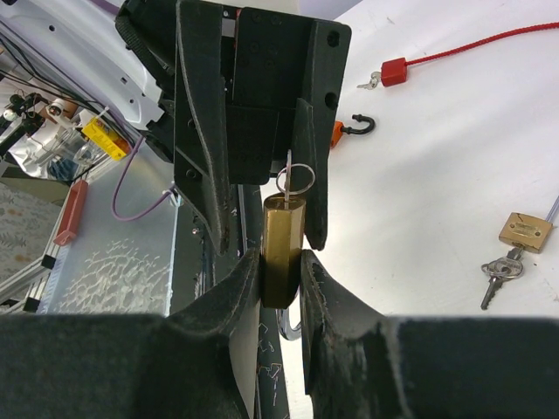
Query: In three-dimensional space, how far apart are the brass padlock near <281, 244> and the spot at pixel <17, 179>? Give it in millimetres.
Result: A string stretched from the brass padlock near <281, 244> to the spot at pixel <17, 179> would measure 2660 millimetres.
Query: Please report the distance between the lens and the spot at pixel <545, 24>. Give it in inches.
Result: From where the picture was taken, the spot at pixel <545, 24> is about 15.0 inches away.
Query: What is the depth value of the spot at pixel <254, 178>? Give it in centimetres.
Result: The estimated depth of the spot at pixel <254, 178> from the camera is 22.2 centimetres.
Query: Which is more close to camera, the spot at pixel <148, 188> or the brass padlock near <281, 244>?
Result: From the camera's viewpoint, the closer of the spot at pixel <148, 188> and the brass padlock near <281, 244> is the brass padlock near <281, 244>.
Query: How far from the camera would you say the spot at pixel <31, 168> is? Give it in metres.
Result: In camera coordinates, the spot at pixel <31, 168> has a depth of 1.530 metres.
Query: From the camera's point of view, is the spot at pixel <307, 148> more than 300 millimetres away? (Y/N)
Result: N
